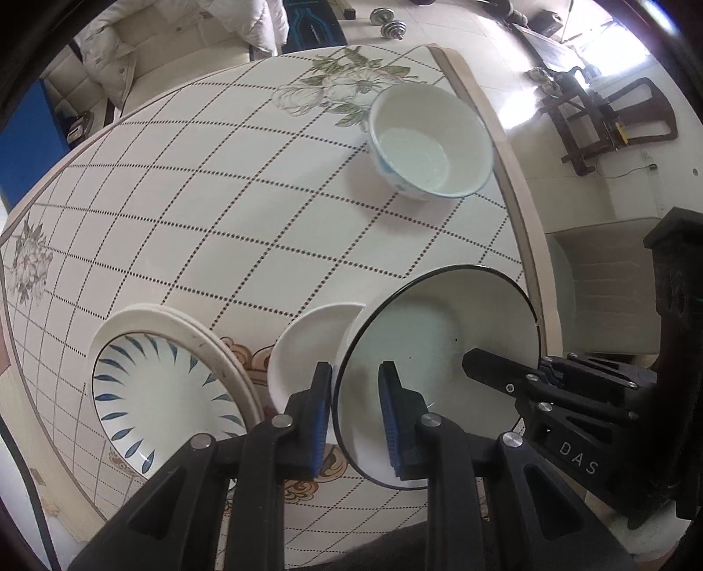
which one closer to camera, the spot at (356, 135) or the spot at (480, 466)? Format: JSON
Answer:
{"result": "spot at (480, 466)"}
which one closer to camera, the spot at (244, 208) or the spot at (545, 117)? Format: JSON
Answer:
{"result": "spot at (244, 208)"}
which one closer to camera, the spot at (494, 250) or the spot at (552, 177)? Format: JSON
Answer:
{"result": "spot at (494, 250)"}
How far is the spot at (303, 511) from where the picture was taken? Measure in mm. Format: JSON
Answer:
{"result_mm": 248}
The spot at (303, 511) and the spot at (494, 250): distance? Measure in mm. Format: JSON
Answer:
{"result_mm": 380}
Could you tell me how far apart the spot at (552, 177) and the spot at (480, 466) really are? Measure in mm. Format: JSON
Answer:
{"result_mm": 1707}
Any idea how far the spot at (545, 117) is from the spot at (356, 135)? Measure in mm. Format: JSON
Answer:
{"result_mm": 1841}
